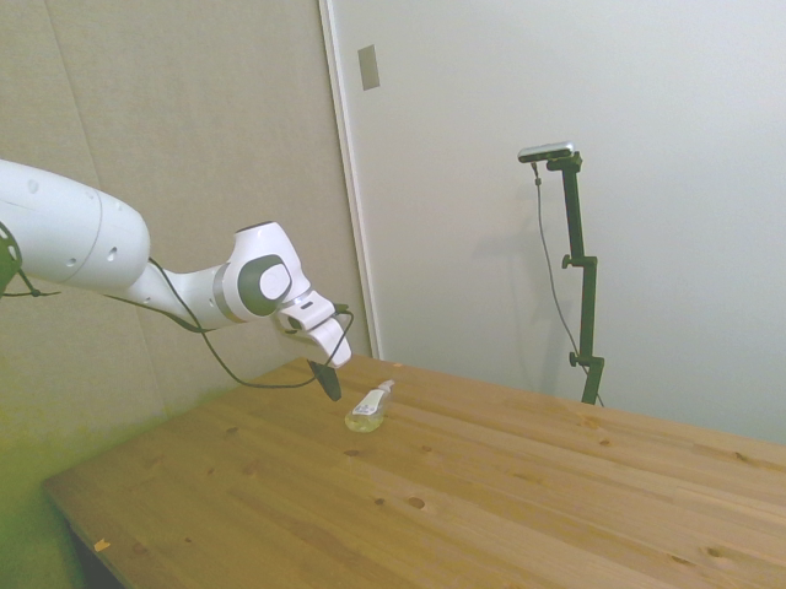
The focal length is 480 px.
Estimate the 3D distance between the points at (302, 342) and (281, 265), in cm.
16.4
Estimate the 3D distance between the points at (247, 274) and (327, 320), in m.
0.157
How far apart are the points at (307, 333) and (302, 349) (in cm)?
9.0
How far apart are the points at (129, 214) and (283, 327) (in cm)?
32.8
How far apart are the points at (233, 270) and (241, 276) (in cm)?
1.8
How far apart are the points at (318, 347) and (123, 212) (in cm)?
36.8
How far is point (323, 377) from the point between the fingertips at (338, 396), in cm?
5.6
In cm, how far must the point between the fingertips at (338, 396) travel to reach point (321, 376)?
5.7
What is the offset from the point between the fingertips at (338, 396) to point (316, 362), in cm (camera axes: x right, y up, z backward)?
-3.5, 7.0, 4.0
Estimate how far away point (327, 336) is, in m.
0.773
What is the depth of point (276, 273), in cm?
72.8
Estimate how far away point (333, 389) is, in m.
0.882
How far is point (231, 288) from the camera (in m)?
0.688
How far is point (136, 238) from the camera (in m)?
0.532
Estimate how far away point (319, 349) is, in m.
0.798
